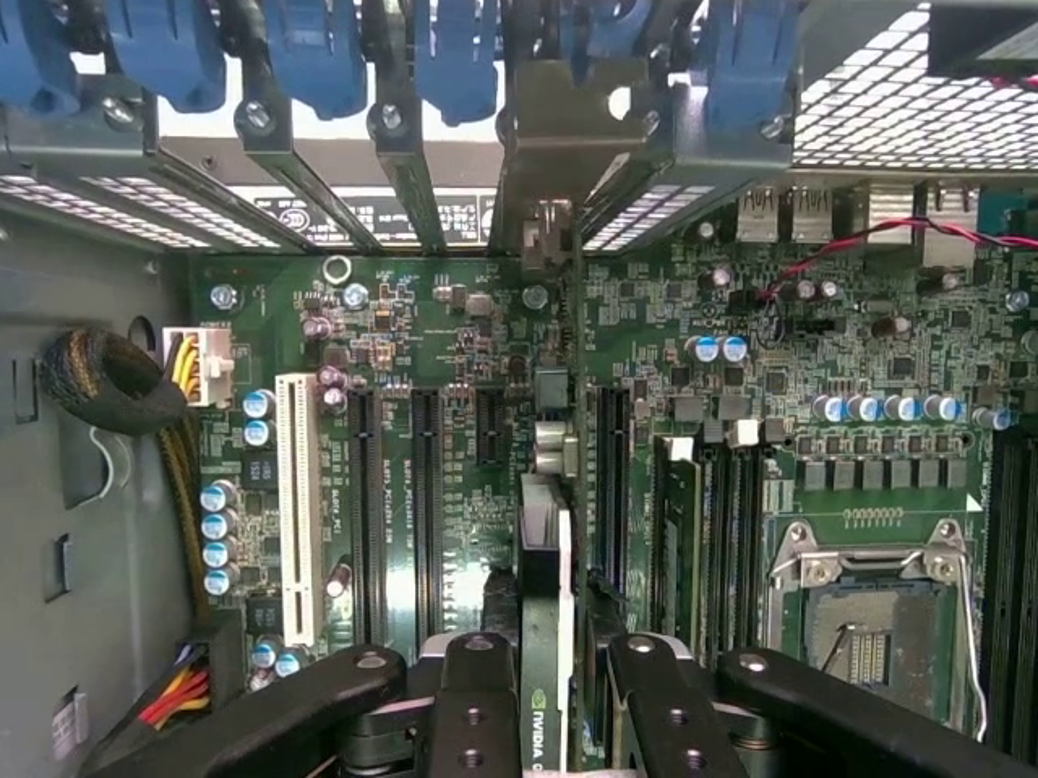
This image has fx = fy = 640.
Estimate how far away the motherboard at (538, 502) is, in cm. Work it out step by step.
Physical size ~ 27.2 cm
Edges: (202, 523), (991, 476)
Apparent size = sqrt((991 - 202)**2 + (523 - 476)**2) = 790 px
Distance = focal length * physical size / apparent size = 640 * 27.2 / 790 = 22.0 cm
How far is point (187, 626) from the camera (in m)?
0.211
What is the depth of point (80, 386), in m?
0.141
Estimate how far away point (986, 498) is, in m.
0.228
